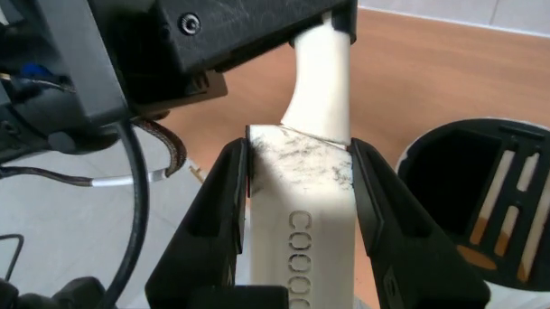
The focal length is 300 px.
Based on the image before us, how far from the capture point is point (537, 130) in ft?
0.769

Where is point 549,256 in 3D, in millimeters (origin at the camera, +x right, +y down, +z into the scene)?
(176, 65, 185)

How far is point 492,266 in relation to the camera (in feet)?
0.629

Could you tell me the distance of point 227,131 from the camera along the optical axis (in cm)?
65.7

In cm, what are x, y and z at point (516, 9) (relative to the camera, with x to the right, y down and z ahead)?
(46.1, -27.7, 55.0)

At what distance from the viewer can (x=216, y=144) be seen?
635 mm

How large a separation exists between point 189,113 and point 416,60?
1.781 ft

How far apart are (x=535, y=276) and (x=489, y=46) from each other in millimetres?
555

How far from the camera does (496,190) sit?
22.0 centimetres

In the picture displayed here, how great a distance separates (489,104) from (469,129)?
0.315 meters

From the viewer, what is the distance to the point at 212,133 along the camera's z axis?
67.0 centimetres

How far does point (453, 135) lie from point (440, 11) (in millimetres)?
546

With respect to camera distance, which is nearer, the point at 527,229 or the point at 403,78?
the point at 527,229

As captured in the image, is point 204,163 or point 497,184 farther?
point 204,163

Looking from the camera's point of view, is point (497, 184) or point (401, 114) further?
point (401, 114)

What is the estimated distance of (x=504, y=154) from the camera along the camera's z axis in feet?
0.763

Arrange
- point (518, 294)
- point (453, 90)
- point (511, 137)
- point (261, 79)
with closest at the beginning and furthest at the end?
point (518, 294) < point (511, 137) < point (453, 90) < point (261, 79)

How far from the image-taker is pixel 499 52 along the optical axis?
0.552 meters

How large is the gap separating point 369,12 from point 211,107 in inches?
19.35

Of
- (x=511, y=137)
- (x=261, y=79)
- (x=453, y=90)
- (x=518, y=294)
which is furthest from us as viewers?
(x=261, y=79)

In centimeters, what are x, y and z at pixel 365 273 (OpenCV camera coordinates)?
(11.8, 15.5, 38.1)

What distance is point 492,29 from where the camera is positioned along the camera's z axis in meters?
0.598

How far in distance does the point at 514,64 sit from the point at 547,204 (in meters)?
0.448
